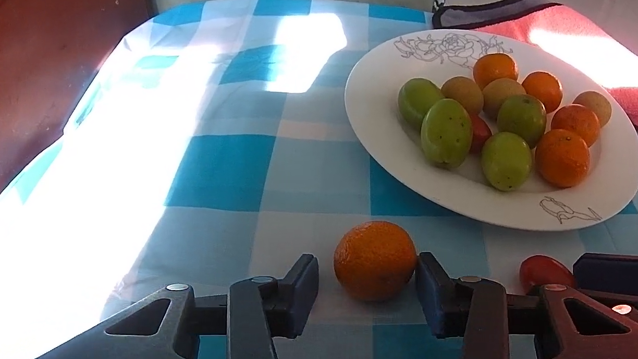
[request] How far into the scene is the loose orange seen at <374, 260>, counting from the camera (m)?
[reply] 0.138 metres
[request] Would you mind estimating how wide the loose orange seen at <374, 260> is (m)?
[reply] 0.032 metres
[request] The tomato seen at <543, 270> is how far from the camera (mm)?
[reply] 156 millimetres
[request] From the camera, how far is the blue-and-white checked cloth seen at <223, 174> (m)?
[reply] 0.206 metres
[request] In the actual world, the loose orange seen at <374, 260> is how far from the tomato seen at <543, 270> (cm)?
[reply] 7.8 centimetres
